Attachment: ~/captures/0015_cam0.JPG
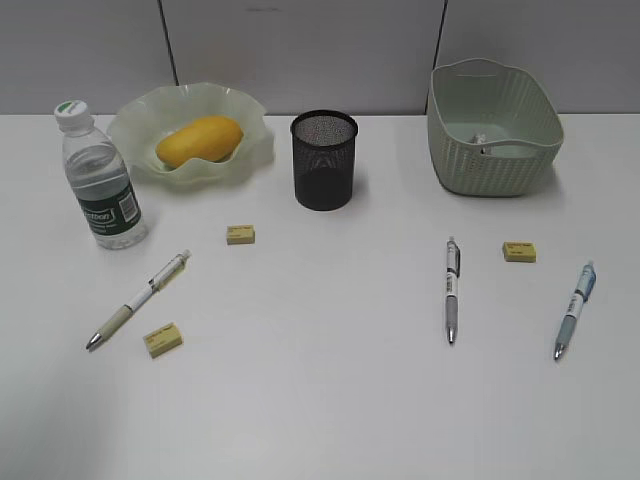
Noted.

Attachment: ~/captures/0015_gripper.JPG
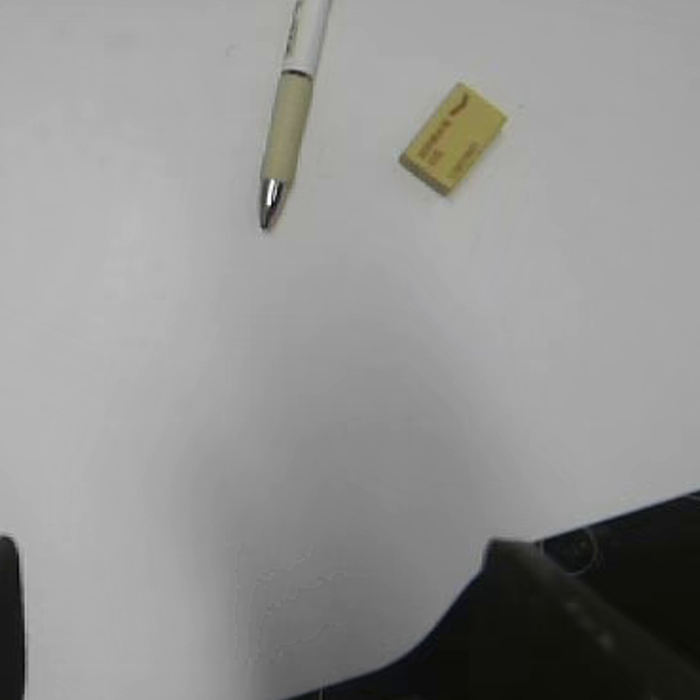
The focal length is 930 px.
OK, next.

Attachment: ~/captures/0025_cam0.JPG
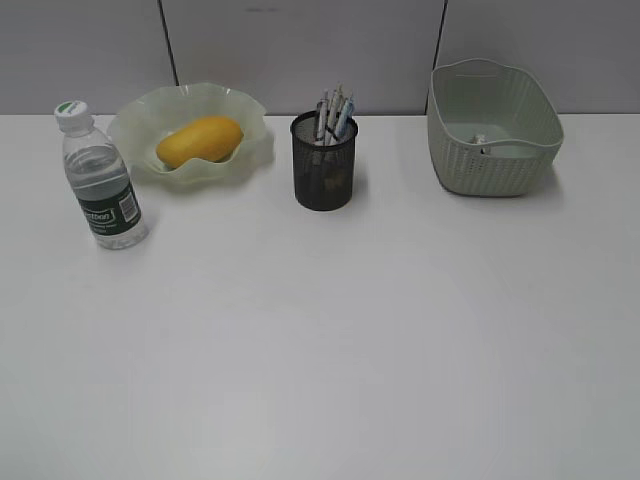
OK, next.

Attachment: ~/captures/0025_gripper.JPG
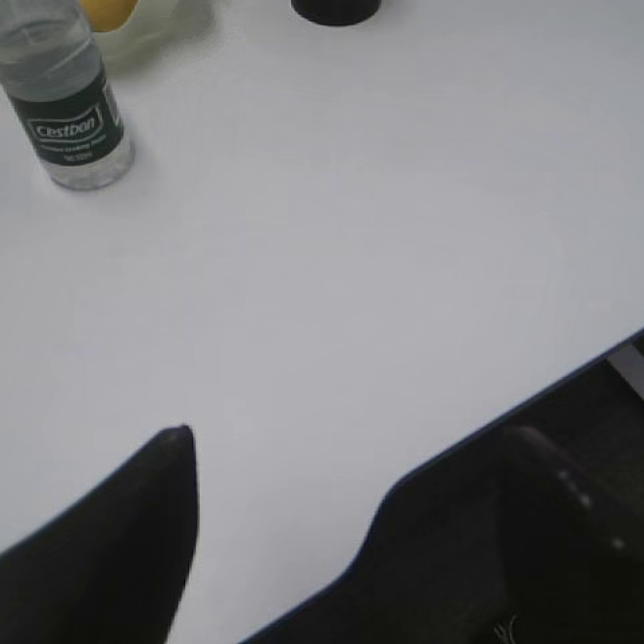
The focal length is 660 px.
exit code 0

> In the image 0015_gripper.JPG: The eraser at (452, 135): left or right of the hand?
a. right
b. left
a
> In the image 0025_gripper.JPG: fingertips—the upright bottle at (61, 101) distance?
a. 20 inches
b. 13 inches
b
